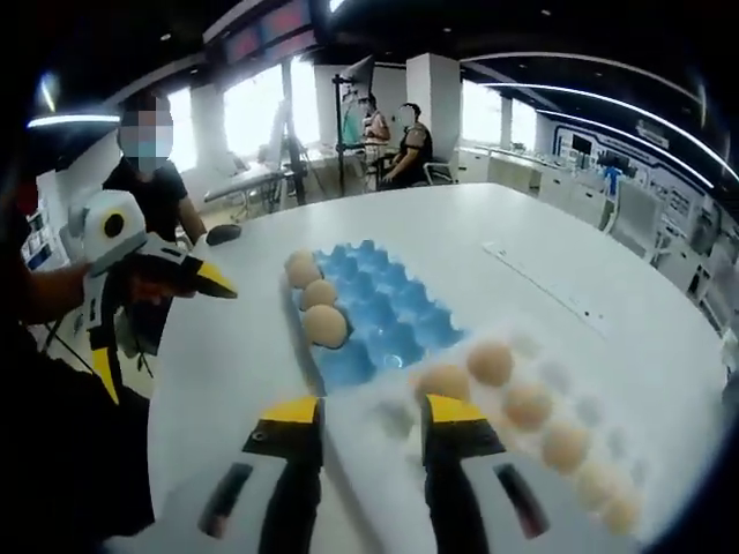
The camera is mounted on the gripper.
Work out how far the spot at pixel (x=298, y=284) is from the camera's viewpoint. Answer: 0.285 metres
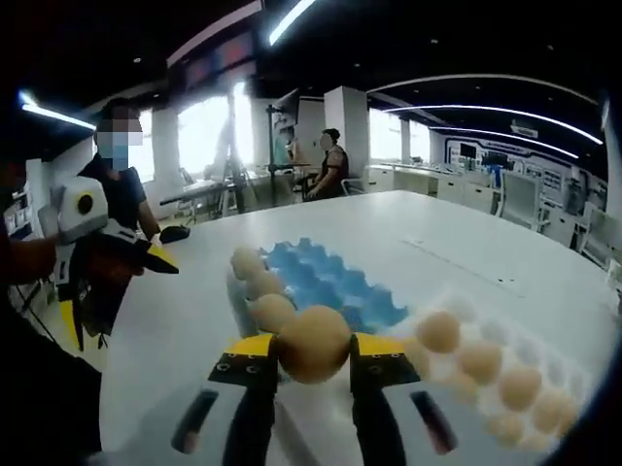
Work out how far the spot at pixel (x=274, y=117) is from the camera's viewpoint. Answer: 1.796 metres
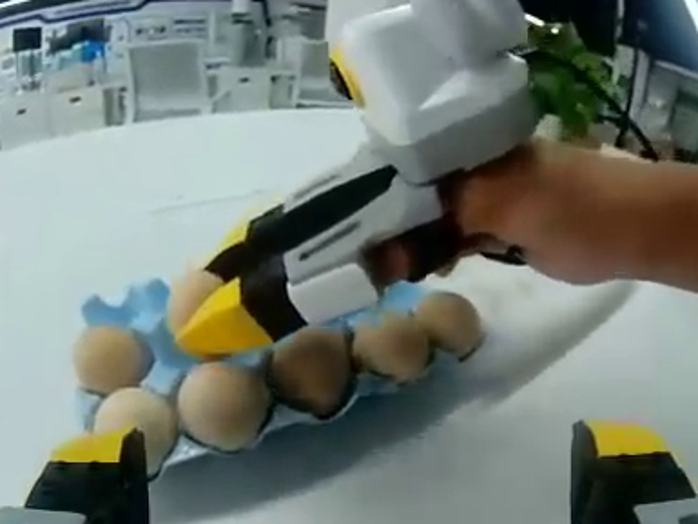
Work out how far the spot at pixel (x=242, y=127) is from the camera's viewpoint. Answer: 0.812 metres
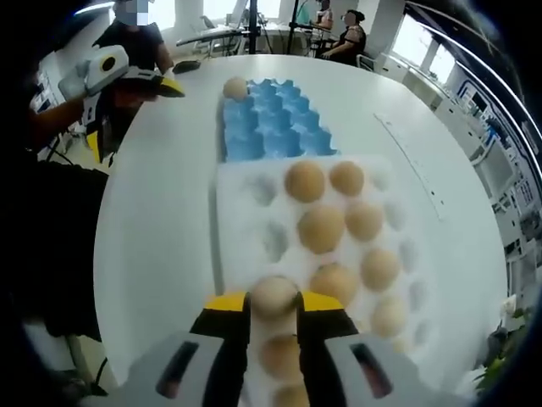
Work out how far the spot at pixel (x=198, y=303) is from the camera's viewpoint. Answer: 0.150 metres
